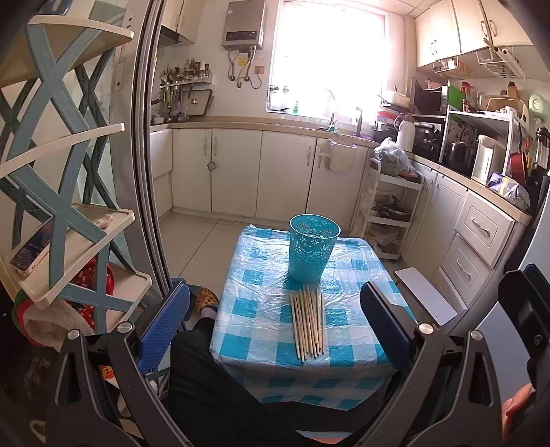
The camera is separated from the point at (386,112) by 1.349 m.
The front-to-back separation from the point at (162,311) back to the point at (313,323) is 0.361 m.
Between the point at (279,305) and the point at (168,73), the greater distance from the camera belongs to the point at (168,73).
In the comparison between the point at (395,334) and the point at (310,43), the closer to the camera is the point at (395,334).
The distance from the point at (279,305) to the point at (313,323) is 0.094 m.
